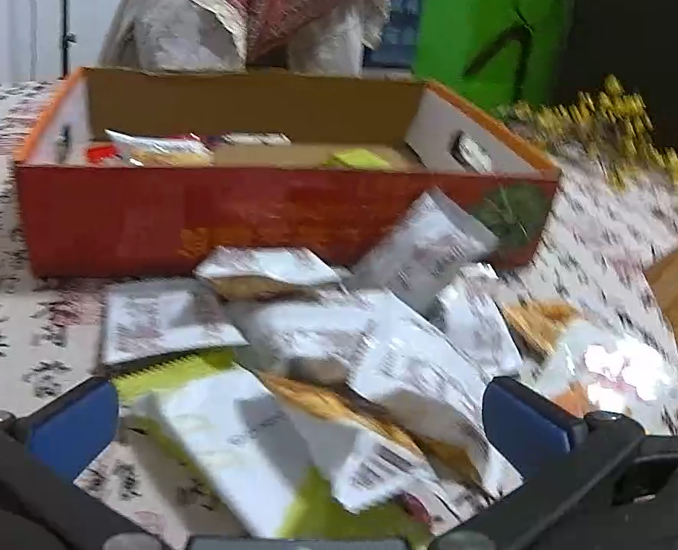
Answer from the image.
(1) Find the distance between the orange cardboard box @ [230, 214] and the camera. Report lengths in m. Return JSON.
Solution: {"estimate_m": 0.301}
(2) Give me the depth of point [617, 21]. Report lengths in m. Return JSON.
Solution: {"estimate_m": 0.617}
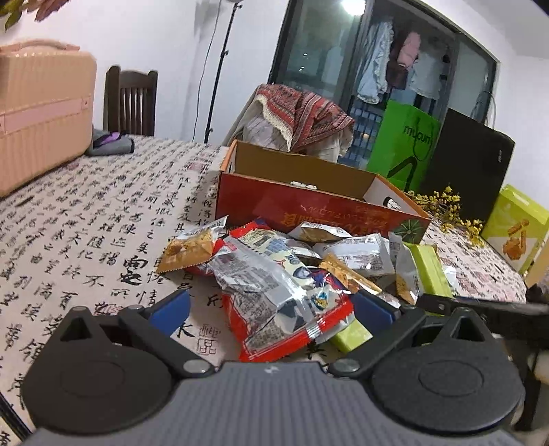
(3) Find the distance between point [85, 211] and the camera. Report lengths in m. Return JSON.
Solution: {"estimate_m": 0.280}
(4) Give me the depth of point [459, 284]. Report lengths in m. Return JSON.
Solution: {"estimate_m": 0.336}
